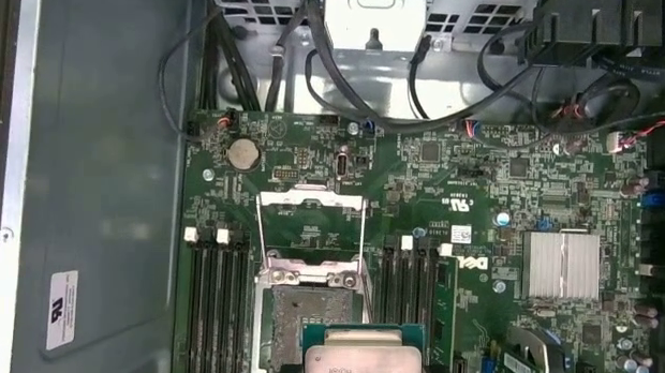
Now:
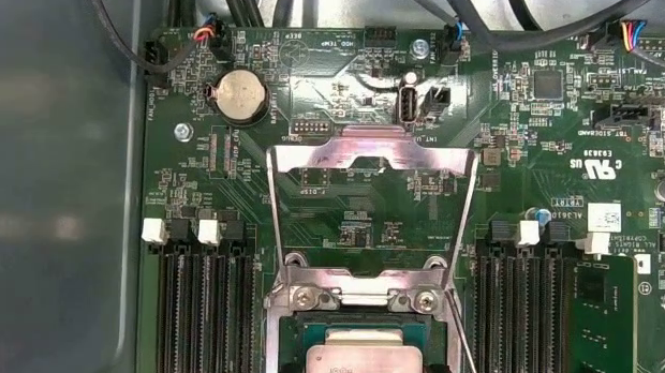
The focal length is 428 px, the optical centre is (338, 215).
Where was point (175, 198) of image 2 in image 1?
[202, 215]
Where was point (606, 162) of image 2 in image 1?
[463, 201]
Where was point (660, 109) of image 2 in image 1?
[497, 170]
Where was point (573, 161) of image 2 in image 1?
[443, 199]
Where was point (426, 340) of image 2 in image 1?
[349, 304]
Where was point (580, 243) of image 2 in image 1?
[438, 249]
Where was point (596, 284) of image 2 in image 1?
[444, 273]
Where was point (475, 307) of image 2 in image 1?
[380, 285]
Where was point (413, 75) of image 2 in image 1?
[346, 147]
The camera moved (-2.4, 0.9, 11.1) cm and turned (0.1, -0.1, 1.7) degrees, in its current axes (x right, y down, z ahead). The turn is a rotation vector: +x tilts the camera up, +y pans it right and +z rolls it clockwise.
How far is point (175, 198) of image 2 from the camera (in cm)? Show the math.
Match in image 1: (202, 215)
Lens distortion: small
Without the rotation = (202, 215) rotated by (-0.1, 0.1, -1.7) degrees = (203, 220)
Shift in x = 203 - 175 = 28 px
Pixels from centre = 203 - 338 = -135 px
Depth = (focal length · move right - pixels from centre · move ahead) / shift = (428 · (-2.4) - (-135) · 11.1) / 28 = (-1027.2 - (-1498.5)) / 28 = 471.3 / 28 = 16.8 cm
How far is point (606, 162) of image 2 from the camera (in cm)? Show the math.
Match in image 1: (463, 201)
Lens distortion: small
Without the rotation = (463, 201) rotated by (-0.1, 0.1, -1.7) degrees = (463, 198)
Shift in x = 463 - 606 = -143 px
Pixels from centre = 463 - 338 = 125 px
Depth = (focal length · move right - pixels from centre · move ahead) / shift = (428 · (-2.4) - 125 · 11.1) / (-143) = (-1027.2 - 1387.5) / (-143) = -2414.7 / (-143) = 16.9 cm
